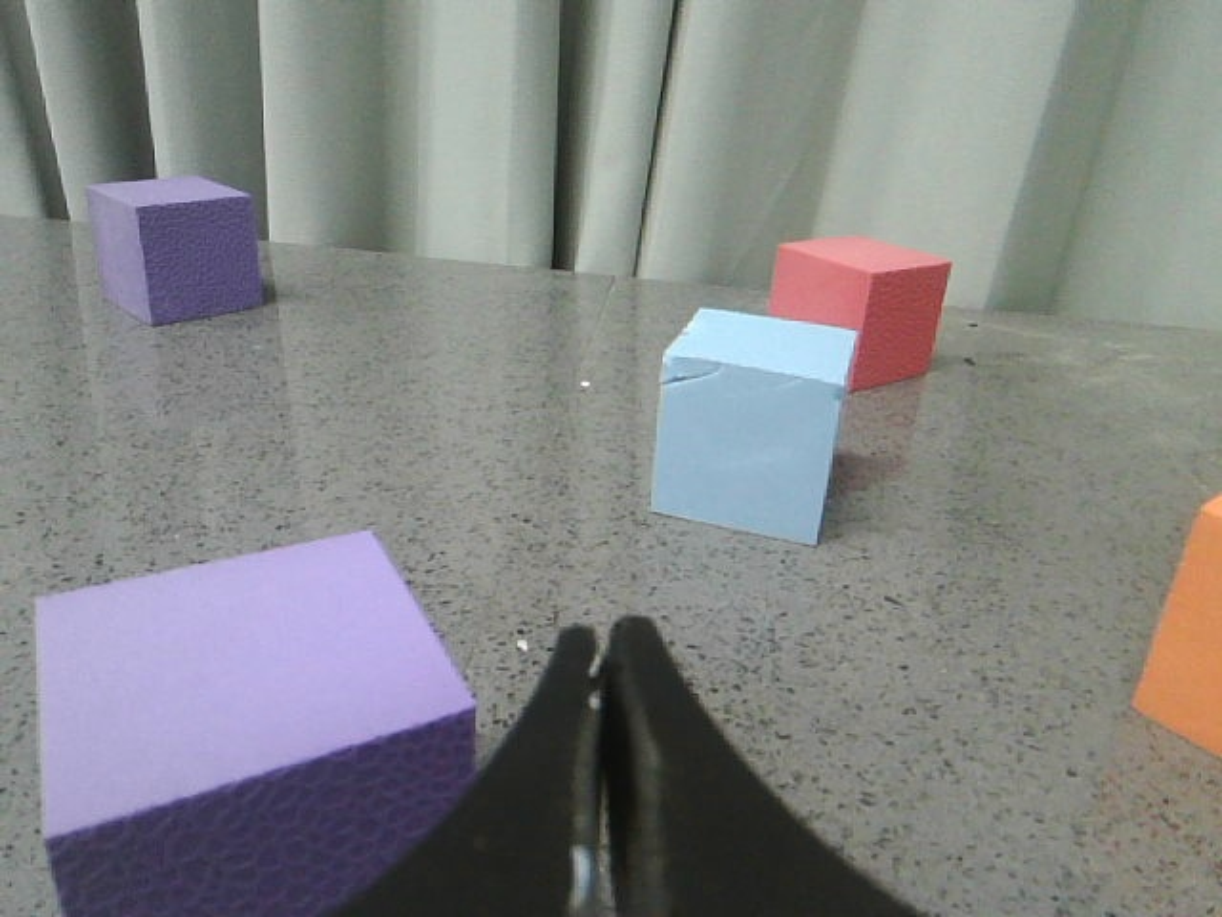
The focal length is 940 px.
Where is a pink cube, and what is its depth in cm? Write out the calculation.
Pixel: (875, 287)
Opposite edges: (773, 295), (935, 329)
Span in the image = sqrt((935 - 773)**2 + (329 - 295)**2) = 166 px
True span ~ 8.3 cm
Distance = focal length * true span / span in the image = 940 * 8.3 / 166 = 47.0 cm
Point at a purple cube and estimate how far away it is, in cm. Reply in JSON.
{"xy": [256, 717], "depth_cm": 14.6}
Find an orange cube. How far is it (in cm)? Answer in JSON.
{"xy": [1177, 696], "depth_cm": 24.7}
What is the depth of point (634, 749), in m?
0.086
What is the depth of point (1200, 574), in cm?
23.6
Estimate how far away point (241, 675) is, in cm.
15.4
